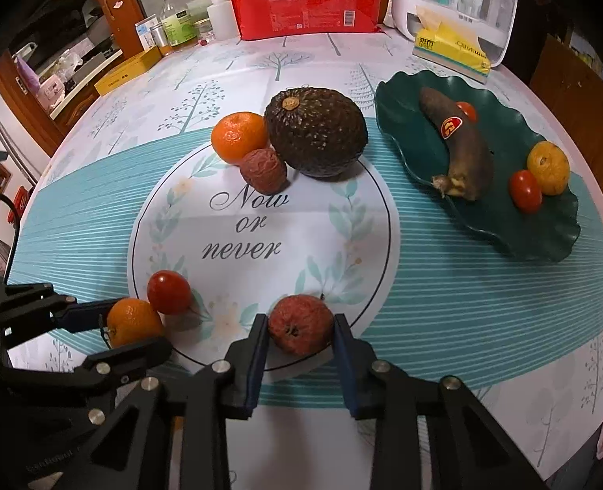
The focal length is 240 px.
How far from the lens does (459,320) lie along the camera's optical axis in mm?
118

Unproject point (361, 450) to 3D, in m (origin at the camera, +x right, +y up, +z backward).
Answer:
(0.033, -0.111, -0.092)

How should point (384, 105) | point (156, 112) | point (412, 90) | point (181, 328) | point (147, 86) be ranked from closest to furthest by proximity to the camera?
point (181, 328) < point (384, 105) < point (412, 90) < point (156, 112) < point (147, 86)

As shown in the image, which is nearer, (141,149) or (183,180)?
(183,180)

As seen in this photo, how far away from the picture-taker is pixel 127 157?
0.694 ft

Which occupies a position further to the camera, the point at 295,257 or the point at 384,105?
the point at 384,105

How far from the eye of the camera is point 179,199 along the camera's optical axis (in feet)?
0.56

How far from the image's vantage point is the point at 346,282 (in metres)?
0.13

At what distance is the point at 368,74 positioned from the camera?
23.9 cm

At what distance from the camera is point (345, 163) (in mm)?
138

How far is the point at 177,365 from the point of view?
0.390 feet

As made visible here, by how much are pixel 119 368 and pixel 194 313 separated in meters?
0.06

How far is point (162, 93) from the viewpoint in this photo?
0.906ft

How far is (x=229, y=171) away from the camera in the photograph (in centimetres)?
17.8

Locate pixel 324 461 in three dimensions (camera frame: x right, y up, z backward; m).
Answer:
(0.013, -0.117, -0.091)

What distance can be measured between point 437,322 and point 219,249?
0.14 metres

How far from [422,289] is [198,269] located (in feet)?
0.46

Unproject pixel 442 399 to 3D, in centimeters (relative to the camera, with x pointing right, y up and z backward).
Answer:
(4.8, -5.1, -5.8)

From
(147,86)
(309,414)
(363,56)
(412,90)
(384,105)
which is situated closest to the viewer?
(309,414)

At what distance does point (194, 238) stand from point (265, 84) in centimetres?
20.6

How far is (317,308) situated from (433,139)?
176mm

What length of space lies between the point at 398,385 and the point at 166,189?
0.21 meters

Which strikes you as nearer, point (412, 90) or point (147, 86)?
point (412, 90)
